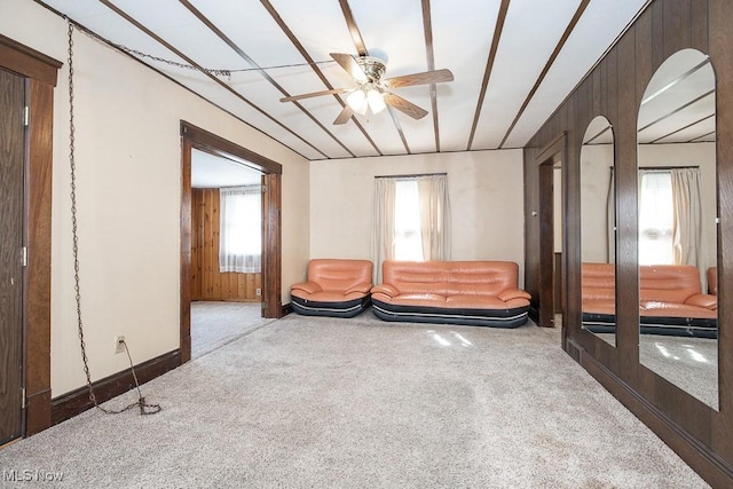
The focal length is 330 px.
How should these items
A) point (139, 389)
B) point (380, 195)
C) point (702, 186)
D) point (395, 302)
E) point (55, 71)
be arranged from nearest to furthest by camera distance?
point (702, 186), point (55, 71), point (139, 389), point (395, 302), point (380, 195)

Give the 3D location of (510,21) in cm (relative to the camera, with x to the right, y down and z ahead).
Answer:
(93, -145, 214)

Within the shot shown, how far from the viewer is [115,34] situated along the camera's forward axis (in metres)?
2.29

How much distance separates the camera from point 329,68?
8.89 feet

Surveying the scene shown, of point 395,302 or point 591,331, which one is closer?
point 591,331

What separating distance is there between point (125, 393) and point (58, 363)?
1.79 feet

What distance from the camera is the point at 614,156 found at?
7.92ft

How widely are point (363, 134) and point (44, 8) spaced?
316cm

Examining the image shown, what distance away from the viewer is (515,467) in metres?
1.65

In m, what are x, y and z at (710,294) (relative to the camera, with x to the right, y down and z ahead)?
(1.71, 0.25, 1.64)

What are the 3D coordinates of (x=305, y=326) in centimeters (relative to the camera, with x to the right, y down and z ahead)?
(-83, 111, 446)

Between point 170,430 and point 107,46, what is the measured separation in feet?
8.78

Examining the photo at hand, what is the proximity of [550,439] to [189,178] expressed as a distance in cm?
351

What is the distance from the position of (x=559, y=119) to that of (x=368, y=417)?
3.51 meters

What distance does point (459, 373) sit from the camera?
2.84 m

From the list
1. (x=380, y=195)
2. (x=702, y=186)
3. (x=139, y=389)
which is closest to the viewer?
(x=702, y=186)

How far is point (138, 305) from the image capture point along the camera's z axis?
265 cm

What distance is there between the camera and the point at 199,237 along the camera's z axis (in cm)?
680

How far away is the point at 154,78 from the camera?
278cm

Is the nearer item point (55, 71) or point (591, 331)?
point (55, 71)

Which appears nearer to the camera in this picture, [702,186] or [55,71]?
[702,186]

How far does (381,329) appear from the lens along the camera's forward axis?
4.33m

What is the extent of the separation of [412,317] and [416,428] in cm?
263
